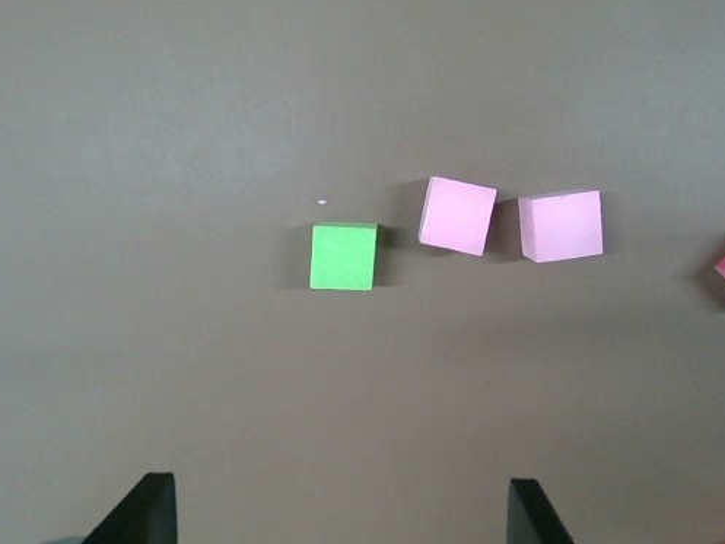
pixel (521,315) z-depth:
60.0 centimetres
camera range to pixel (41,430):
64.4 centimetres
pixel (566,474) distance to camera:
62.4 centimetres
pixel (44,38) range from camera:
57.9 centimetres
